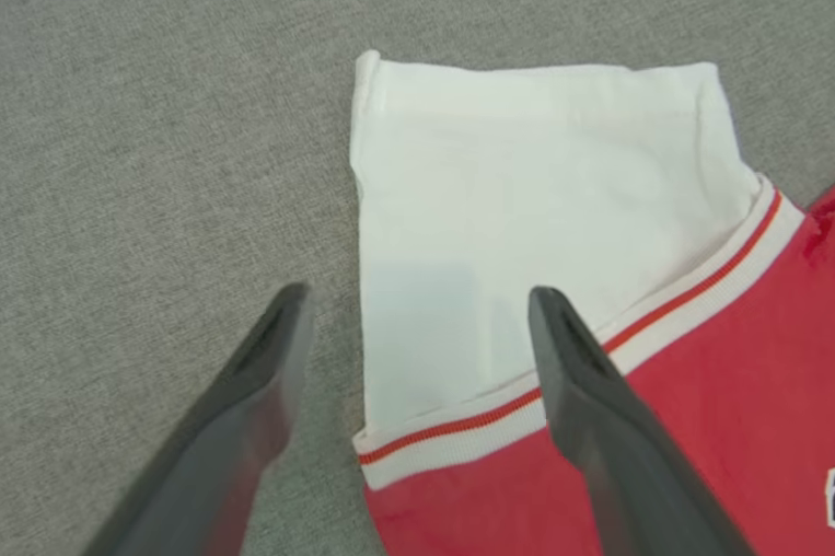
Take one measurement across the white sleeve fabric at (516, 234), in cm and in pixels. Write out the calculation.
Physical size ≈ 12.6 cm
Edges: (360, 243), (741, 223)
Size in the image = √((741 − 360)² + (243 − 223)²) = 382 px
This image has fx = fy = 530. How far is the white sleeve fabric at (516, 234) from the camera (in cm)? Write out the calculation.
Depth = focal length × physical size / size in the image = 530 × 12.6 / 382 = 17.5 cm
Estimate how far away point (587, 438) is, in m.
0.07
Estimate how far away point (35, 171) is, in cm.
16.6
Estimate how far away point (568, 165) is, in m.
0.18
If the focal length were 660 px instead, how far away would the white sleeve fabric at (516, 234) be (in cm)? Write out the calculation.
Depth = focal length × physical size / size in the image = 660 × 12.6 / 382 = 21.8 cm
